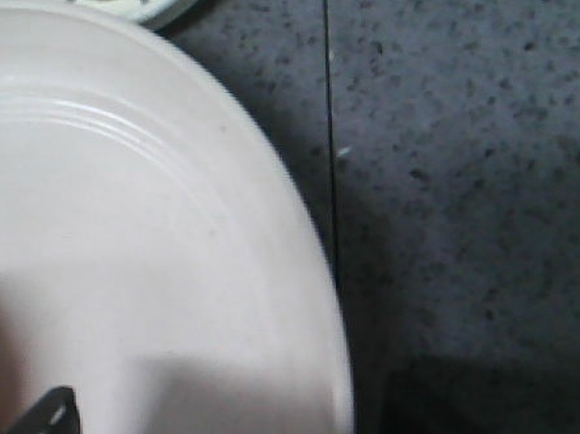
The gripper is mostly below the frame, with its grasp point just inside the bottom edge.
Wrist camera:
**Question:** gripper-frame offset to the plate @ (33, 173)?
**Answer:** Left 0.054 m, up 0.030 m and forward 0.068 m.

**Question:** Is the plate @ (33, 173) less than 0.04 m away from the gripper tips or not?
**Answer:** No.

